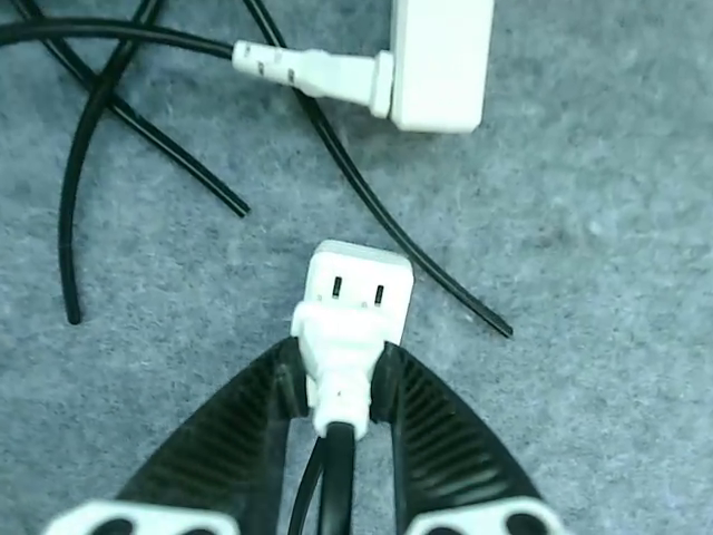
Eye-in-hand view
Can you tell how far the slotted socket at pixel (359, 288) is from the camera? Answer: 136 millimetres
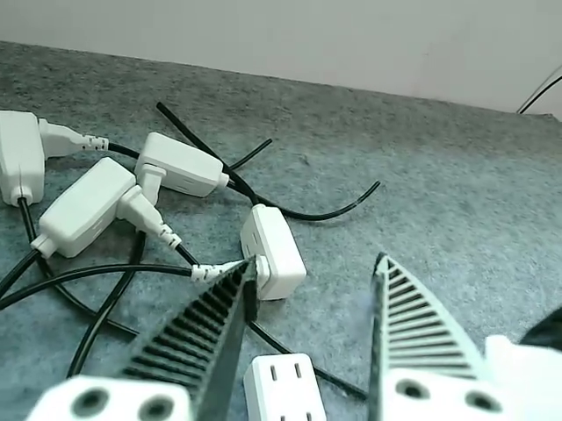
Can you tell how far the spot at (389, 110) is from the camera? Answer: 582 millimetres
